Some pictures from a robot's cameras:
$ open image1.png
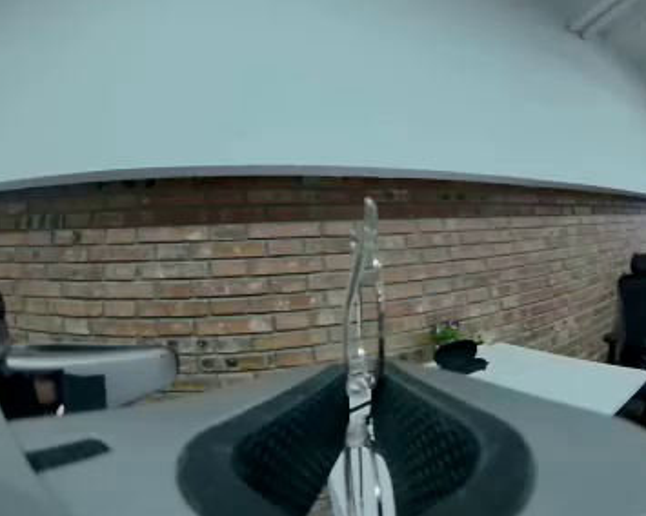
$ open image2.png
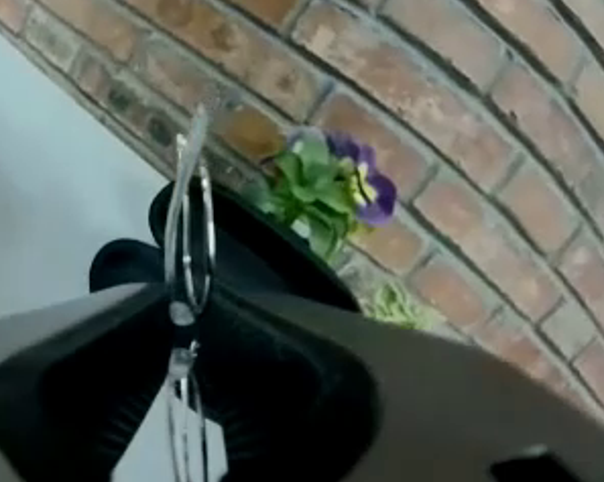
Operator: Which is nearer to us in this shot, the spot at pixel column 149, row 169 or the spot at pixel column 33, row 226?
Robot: Out of the spot at pixel column 149, row 169 and the spot at pixel column 33, row 226, closest to the camera is the spot at pixel column 33, row 226.
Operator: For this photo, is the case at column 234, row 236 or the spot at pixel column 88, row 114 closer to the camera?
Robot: Comparing how far the case at column 234, row 236 and the spot at pixel column 88, row 114 are from the camera, the nearer is the case at column 234, row 236.
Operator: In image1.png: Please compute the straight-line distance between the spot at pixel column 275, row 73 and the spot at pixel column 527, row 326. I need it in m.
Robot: A string stretched from the spot at pixel column 275, row 73 to the spot at pixel column 527, row 326 would measure 1.437 metres.
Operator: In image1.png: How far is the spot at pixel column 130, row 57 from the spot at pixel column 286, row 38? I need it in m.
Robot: A string stretched from the spot at pixel column 130, row 57 to the spot at pixel column 286, row 38 would measure 0.545 metres.
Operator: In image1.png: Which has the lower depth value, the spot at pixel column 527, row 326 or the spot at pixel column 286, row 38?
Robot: Comparing the spot at pixel column 527, row 326 with the spot at pixel column 286, row 38, the nearer to the camera is the spot at pixel column 286, row 38.
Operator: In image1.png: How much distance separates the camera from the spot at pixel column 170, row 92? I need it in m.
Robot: Looking through the camera, the spot at pixel column 170, row 92 is about 0.715 metres away.
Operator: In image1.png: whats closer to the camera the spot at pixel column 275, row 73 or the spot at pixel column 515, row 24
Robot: Of the spot at pixel column 515, row 24 and the spot at pixel column 275, row 73, the one nearer the lens is the spot at pixel column 275, row 73.
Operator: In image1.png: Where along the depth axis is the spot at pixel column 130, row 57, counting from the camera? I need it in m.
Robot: The spot at pixel column 130, row 57 lies at roughly 0.690 metres from the camera.
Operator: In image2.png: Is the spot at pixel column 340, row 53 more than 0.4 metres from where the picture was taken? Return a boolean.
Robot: false
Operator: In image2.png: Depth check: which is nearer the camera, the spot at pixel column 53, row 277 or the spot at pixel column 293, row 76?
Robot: Between the spot at pixel column 53, row 277 and the spot at pixel column 293, row 76, the lens is nearest to the spot at pixel column 53, row 277.
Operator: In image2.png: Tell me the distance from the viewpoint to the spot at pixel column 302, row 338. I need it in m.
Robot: The spot at pixel column 302, row 338 lies at roughly 0.084 metres from the camera.
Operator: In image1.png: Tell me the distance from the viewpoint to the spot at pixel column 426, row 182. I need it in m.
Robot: The distance between the lens and the spot at pixel column 426, row 182 is 1.000 metres.
